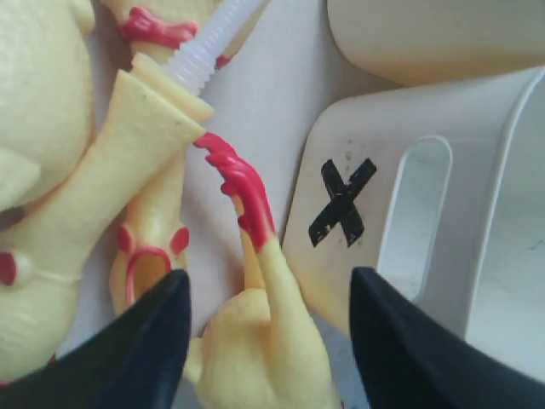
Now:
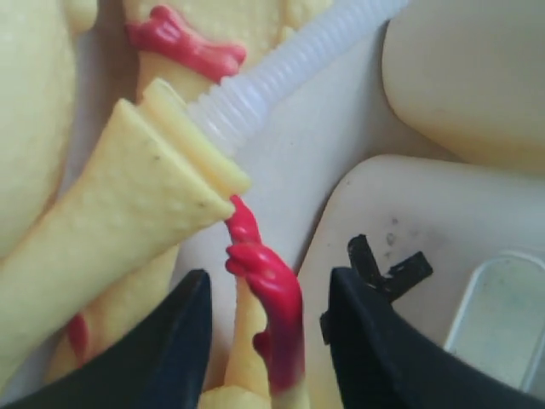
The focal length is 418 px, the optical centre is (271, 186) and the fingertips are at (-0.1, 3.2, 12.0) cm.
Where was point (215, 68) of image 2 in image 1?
[177, 40]
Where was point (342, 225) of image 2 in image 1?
[316, 157]
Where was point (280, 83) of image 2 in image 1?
[216, 39]
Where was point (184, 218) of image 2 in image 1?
[170, 133]
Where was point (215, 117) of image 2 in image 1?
[181, 71]
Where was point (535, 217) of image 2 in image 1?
[438, 108]
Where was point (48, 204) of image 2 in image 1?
[90, 141]
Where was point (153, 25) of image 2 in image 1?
[132, 20]
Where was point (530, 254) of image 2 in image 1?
[434, 134]
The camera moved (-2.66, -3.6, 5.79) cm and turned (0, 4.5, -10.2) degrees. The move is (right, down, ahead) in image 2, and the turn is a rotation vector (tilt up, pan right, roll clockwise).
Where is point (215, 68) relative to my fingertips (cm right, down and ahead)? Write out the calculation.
In image 1: (177, 40)
Lens distortion: small
With the camera's turn undone = (177, 40) rotated by (0, -4.5, 10.2) degrees = (170, 20)
Shift in y = 20 - 68 = -48 px
Pixels from centre = 20 - 186 = -166 px
Depth = (focal length * move down - pixels from centre * move ahead) / shift = (418 * (-3.6) - (-166) * 5.79) / (-48) = (-1504.8 - (-961.14)) / (-48) = -543.66 / (-48) = 11.3 cm
Right of the camera = (x - centre x) * depth / focal length = (215 - 271) * 11.3 / 418 = -1.5 cm
Down from the camera = (y - centre y) * depth / focal length = (68 - 186) * 11.3 / 418 = -3.2 cm
From the fingertips = (right, down, depth) - fingertips = (-1.5, -3.2, 11.3) - (-0.1, 3.2, 12.0) = (-1.4, -6.4, -0.7) cm
Is that point where the fingertips would close? no
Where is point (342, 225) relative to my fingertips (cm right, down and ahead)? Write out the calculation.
In image 1: (316, 157)
Lens distortion: small
With the camera's turn undone = (316, 157) rotated by (0, -4.5, 10.2) degrees = (288, 163)
Shift in y = 163 - 225 = -62 px
Pixels from centre = 163 - 186 = -23 px
Depth = (focal length * move down - pixels from centre * move ahead) / shift = (418 * (-3.6) - (-23) * 5.79) / (-62) = (-1504.8 - (-133.17)) / (-62) = -1371.63 / (-62) = 22.1 cm
Right of the camera = (x - centre x) * depth / focal length = (342 - 271) * 22.1 / 418 = 3.8 cm
Down from the camera = (y - centre y) * depth / focal length = (225 - 186) * 22.1 / 418 = 2.1 cm
From the fingertips = (right, down, depth) - fingertips = (3.8, 2.1, 22.1) - (-0.1, 3.2, 12.0) = (3.9, -1.1, 10.1) cm
Is that point where the fingertips would close? no
